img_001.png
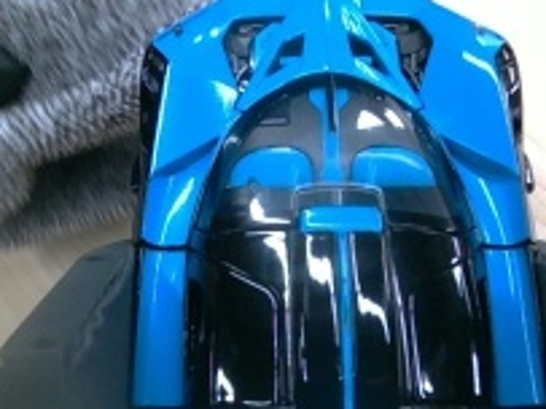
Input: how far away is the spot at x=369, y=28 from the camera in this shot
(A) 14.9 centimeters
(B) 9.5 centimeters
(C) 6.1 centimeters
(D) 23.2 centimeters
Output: (B)
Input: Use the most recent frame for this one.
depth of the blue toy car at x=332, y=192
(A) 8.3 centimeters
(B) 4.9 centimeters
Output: (A)
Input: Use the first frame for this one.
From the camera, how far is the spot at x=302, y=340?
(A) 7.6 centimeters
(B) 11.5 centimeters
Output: (A)
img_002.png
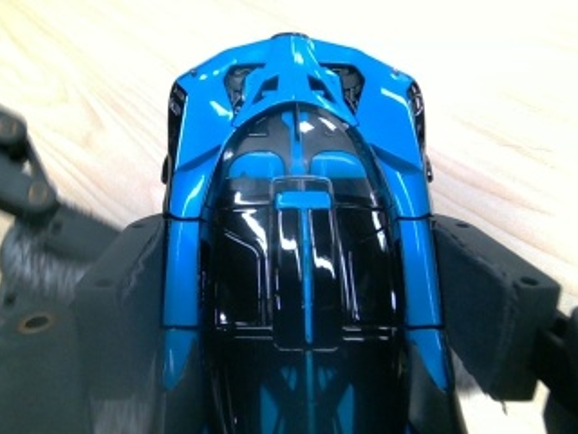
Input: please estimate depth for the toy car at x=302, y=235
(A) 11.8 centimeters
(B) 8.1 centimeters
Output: (B)
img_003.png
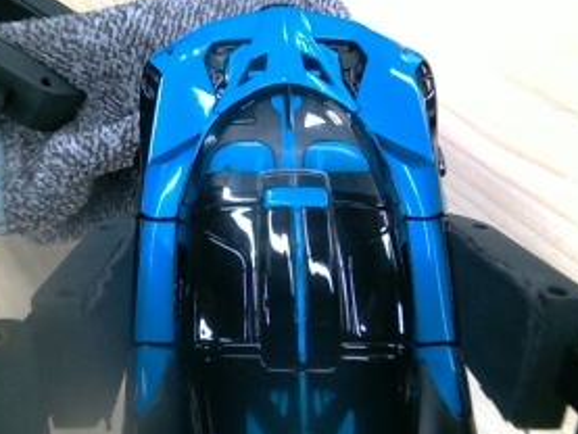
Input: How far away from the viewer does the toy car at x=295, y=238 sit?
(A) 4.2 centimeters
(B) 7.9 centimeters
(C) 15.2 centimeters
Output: (B)
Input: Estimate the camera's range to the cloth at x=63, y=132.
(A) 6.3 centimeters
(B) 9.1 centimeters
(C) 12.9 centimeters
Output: (C)
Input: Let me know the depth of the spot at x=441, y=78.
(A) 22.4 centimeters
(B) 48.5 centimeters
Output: (A)
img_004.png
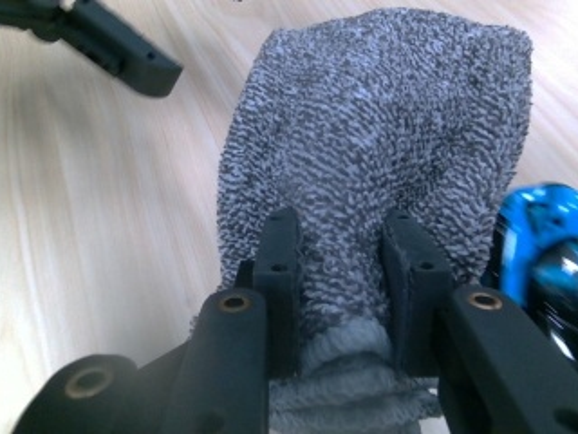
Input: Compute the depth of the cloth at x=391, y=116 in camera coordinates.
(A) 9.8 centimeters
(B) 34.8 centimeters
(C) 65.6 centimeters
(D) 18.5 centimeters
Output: (A)
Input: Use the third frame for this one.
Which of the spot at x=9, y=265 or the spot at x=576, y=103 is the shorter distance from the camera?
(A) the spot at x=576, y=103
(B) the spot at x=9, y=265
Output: (B)
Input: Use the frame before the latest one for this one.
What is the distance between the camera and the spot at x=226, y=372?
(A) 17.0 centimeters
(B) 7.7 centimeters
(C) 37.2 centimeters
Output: (B)
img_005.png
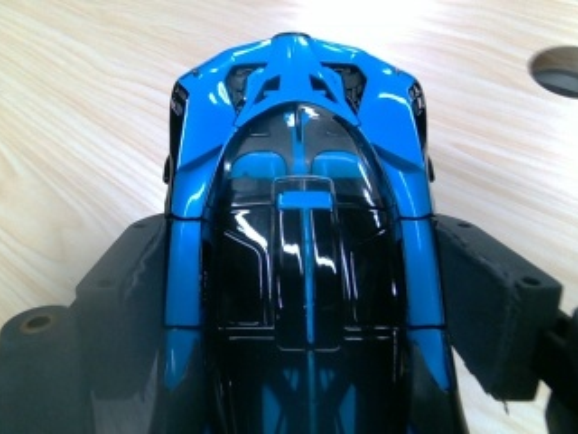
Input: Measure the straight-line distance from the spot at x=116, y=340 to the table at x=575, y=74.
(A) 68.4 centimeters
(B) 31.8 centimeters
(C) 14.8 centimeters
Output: (B)
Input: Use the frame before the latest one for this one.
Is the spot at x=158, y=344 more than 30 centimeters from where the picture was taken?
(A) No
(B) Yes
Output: (A)
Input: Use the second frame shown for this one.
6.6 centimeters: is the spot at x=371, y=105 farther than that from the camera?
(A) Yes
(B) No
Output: (A)
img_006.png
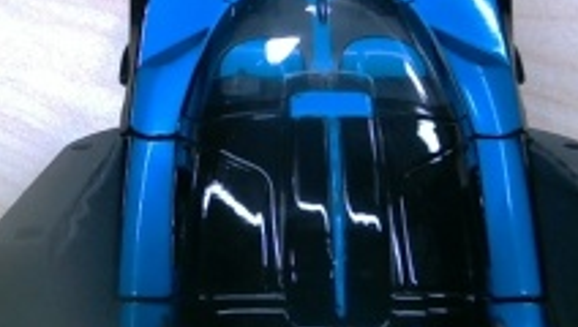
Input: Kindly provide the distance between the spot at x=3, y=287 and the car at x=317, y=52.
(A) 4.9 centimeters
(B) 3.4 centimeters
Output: (A)
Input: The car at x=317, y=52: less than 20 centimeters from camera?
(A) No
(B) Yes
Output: (B)
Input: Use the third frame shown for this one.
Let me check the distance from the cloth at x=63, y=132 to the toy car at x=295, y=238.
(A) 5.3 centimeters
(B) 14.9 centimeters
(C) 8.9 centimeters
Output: (C)
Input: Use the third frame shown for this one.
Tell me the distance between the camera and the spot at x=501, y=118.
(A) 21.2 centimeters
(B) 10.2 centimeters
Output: (A)
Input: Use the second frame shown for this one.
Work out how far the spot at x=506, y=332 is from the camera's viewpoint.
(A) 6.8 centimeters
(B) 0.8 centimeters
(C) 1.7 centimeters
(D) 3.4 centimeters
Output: (A)
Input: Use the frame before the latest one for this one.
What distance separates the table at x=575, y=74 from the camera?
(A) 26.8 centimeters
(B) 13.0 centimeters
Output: (A)
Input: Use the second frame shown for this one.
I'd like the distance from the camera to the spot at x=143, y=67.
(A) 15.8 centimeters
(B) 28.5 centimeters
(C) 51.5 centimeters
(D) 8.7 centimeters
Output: (B)
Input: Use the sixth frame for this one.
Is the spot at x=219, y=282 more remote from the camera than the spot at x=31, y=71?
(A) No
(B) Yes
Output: (A)
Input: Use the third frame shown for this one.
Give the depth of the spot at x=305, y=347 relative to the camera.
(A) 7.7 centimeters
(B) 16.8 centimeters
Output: (A)
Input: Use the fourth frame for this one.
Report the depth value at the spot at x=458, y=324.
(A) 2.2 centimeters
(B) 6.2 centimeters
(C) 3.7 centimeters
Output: (B)
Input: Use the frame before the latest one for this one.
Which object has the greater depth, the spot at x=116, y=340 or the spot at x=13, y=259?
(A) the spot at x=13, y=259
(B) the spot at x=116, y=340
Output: (A)
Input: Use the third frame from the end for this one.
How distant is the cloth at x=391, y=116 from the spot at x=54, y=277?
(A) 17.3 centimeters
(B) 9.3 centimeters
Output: (A)
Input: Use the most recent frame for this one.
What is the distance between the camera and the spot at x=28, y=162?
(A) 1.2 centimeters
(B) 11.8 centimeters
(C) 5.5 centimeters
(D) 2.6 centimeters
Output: (B)
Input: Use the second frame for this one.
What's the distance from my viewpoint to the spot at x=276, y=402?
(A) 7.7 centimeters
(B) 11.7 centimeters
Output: (A)
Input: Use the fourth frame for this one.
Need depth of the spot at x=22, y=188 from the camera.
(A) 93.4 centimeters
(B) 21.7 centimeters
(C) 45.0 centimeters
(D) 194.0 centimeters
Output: (B)
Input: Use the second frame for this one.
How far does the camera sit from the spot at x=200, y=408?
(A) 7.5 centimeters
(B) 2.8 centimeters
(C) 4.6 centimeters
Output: (A)
